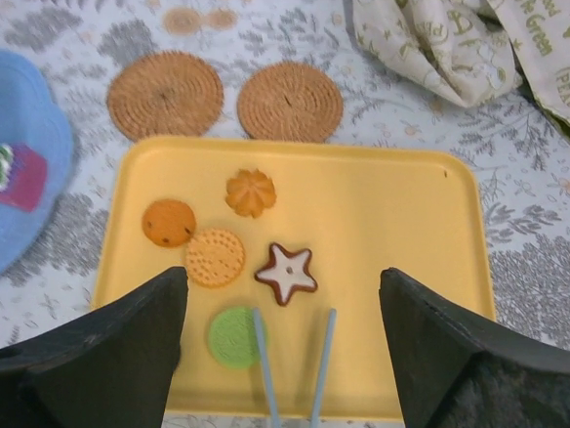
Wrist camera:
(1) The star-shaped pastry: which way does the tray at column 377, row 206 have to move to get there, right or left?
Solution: left
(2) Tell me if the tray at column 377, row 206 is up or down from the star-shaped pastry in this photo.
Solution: up
